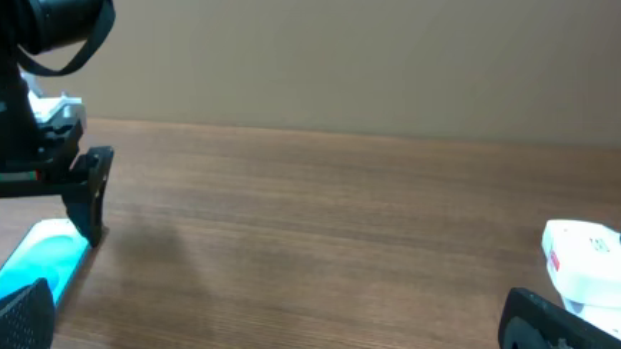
Test item: indicate whether the white adapter at (611, 275) is located left or right of the gripper. Answer in a sentence. Pretty sure it's right.
How far ahead of the fingertips, in the direction they point, is the white adapter at (611, 275)? Tell me briefly. Looks like 15.8 cm.
